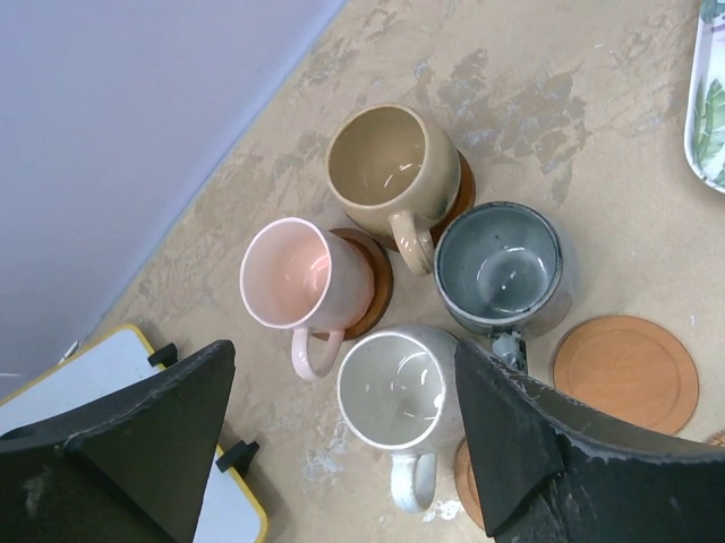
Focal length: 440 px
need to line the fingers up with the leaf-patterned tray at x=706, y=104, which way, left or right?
right
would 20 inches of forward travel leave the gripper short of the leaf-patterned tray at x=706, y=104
no
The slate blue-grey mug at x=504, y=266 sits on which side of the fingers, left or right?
right
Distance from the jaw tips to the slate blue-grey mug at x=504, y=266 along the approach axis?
about 0.159 metres
